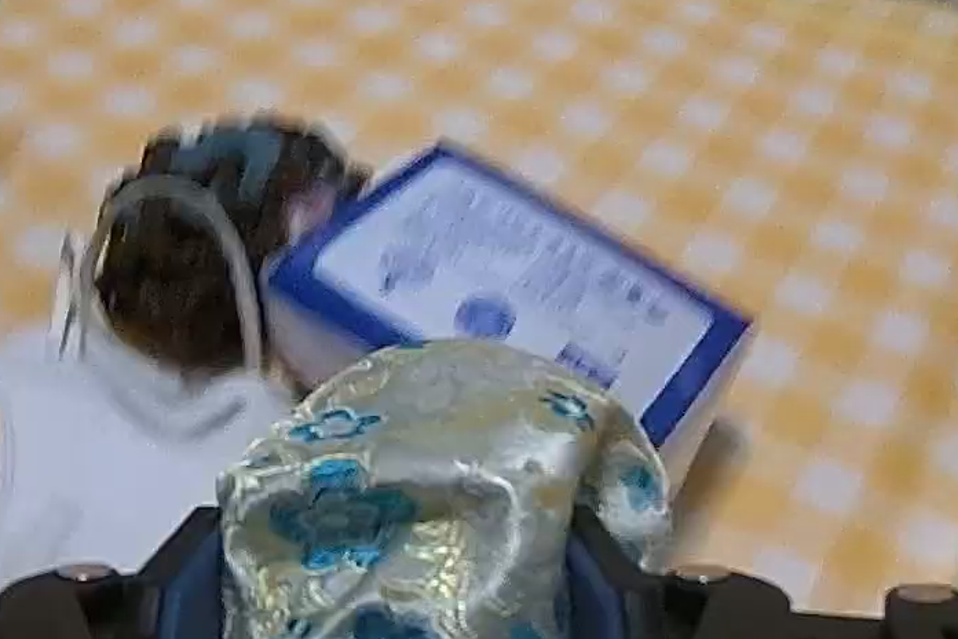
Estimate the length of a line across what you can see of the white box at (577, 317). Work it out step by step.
Actual span ≈ 12.9 cm
Endpoints: (299, 241), (738, 361)
Apparent span = √((738 − 299)² + (361 − 241)²) = 455 px
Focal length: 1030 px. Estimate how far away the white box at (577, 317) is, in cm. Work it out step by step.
Distance from the camera = focal length × actual span / apparent span = 1030 × 12.9 / 455 = 29.2 cm
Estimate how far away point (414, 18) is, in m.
0.474
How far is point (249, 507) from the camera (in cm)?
12.4
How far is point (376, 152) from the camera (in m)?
0.409
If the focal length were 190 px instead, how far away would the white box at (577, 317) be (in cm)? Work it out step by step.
Distance from the camera = focal length × actual span / apparent span = 190 × 12.9 / 455 = 5.4 cm
